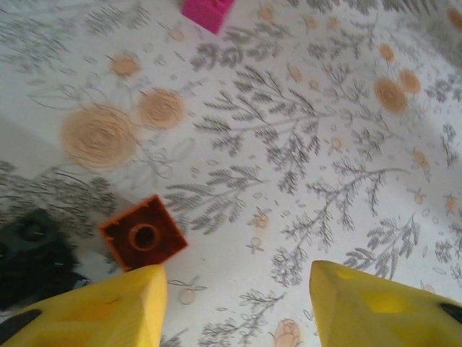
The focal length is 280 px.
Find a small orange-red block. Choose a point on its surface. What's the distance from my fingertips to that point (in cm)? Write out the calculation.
Where the fingertips would meet: at (238, 277), depth ≈ 9.4 cm
Small orange-red block: at (143, 236), depth ≈ 13.8 cm
Forward = object depth - fingertip depth = 13.8 - 9.4 = 4.4 cm
Right of the fingertips ≈ -4.6 cm
Down from the fingertips ≈ -0.4 cm
Total distance = √(forward² + right² + down²) = √(4.4² + (-4.6)² + (-0.4)²) = 6.4 cm
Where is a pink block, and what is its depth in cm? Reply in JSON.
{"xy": [209, 14], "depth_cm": 20.6}
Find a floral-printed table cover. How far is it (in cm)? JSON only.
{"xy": [313, 148], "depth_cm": 21.8}
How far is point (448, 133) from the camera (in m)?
0.28
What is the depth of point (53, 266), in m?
0.12
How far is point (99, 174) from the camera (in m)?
0.16
